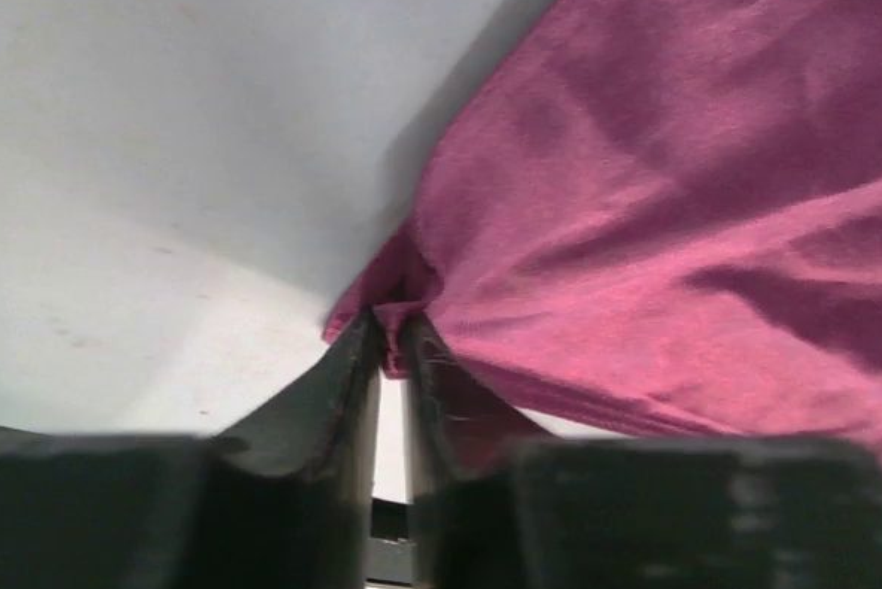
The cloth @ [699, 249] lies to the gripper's right.
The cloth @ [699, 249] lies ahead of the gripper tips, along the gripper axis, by 0.6 centimeters.
